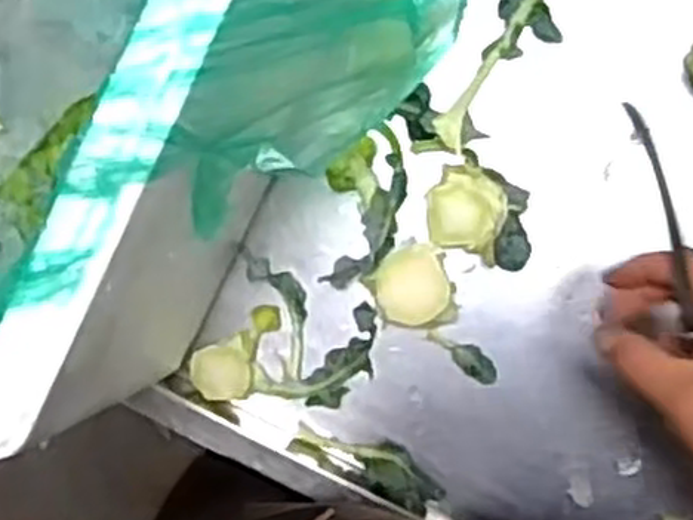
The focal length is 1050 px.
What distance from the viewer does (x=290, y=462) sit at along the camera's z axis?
64.7 centimetres

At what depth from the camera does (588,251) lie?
65.4 cm

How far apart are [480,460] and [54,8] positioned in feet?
1.220

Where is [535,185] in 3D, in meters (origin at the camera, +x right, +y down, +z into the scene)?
(0.120, -0.046, 0.668)

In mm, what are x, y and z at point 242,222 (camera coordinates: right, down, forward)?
(-64, -22, 655)

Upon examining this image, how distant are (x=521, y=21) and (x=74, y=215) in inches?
12.88

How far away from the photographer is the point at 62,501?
58.66 inches

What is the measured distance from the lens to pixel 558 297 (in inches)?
26.03

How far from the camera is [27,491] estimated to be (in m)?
1.492

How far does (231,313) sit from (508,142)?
0.208 meters

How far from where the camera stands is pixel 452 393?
26.51 inches

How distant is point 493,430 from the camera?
26.40 inches

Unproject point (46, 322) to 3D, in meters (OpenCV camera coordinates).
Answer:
(-0.122, 0.026, 0.427)

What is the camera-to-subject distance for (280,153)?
0.494m

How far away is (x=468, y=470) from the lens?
0.675 meters

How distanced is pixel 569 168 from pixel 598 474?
0.639ft
